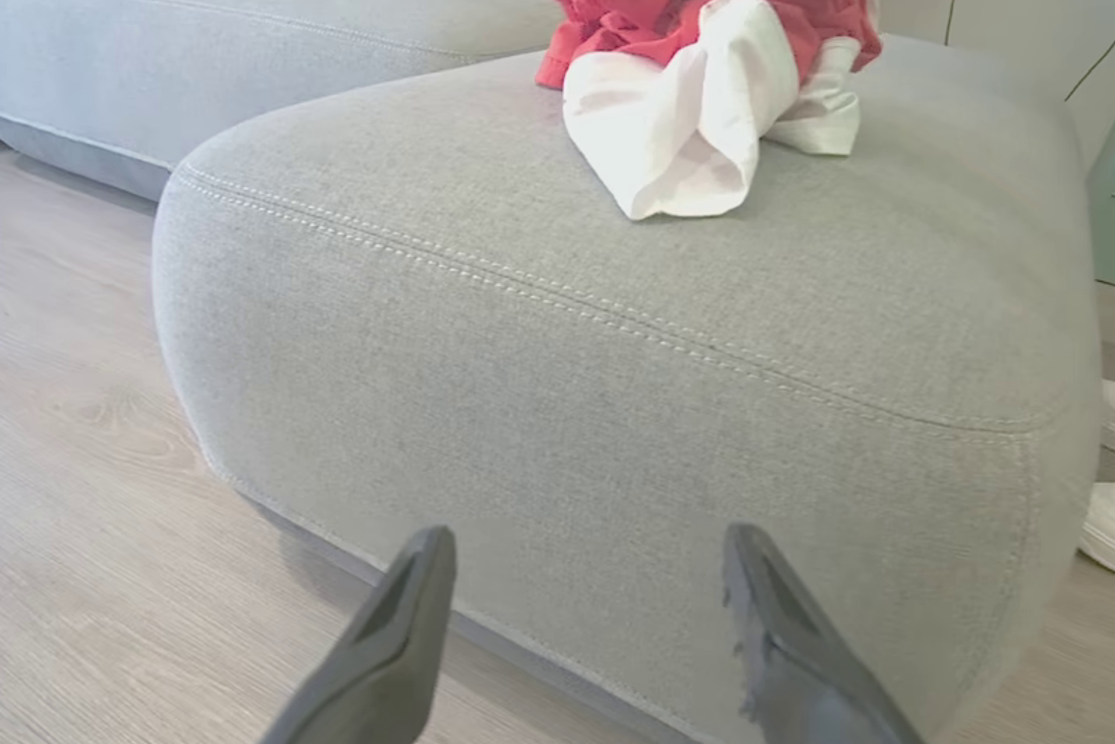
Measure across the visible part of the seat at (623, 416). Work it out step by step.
Actual size ~ 54.8 cm
Edges: (196, 435), (1102, 396)
Apparent size = sqrt((1102 - 196)**2 + (435 - 396)**2) = 907 px
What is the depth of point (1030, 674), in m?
0.595
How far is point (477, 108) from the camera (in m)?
0.416
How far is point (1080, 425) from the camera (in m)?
0.297
